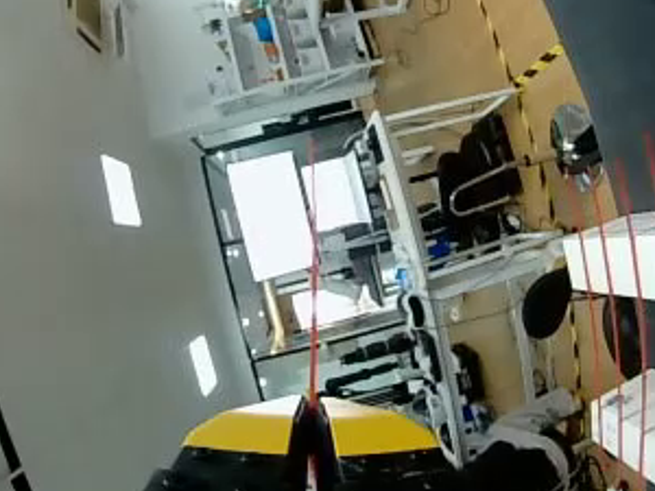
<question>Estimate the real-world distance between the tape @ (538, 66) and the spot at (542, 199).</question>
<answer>0.67 m.</answer>
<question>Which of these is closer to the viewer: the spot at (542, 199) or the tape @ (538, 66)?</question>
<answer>The tape @ (538, 66).</answer>
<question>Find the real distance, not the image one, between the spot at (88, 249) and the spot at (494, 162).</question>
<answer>2.60 m.</answer>
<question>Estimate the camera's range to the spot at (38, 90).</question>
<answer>2.40 m.</answer>
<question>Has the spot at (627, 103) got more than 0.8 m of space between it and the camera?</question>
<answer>Nope.</answer>
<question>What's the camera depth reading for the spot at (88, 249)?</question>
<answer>2.84 m.</answer>
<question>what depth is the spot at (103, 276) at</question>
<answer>3.02 m.</answer>
